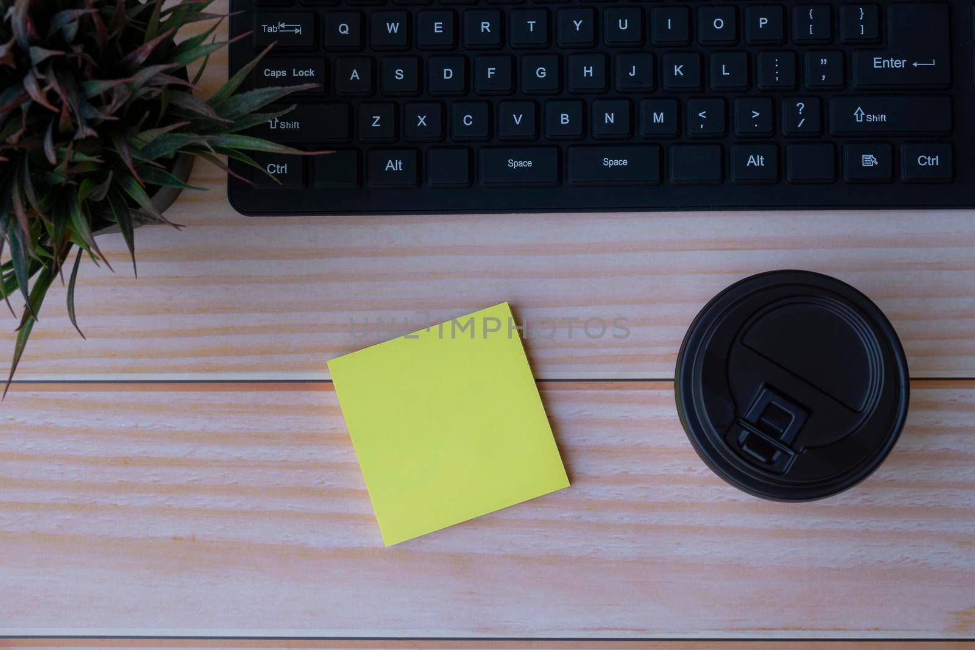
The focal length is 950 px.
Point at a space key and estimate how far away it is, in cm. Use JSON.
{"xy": [519, 167], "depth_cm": 38.1}
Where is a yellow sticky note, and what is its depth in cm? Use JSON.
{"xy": [448, 423], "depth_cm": 38.8}
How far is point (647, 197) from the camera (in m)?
0.38
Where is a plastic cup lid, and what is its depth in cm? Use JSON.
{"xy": [792, 386], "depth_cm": 36.3}
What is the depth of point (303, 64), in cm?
38.0
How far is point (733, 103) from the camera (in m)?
0.38
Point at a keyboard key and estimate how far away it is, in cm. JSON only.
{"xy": [890, 114], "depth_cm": 37.7}
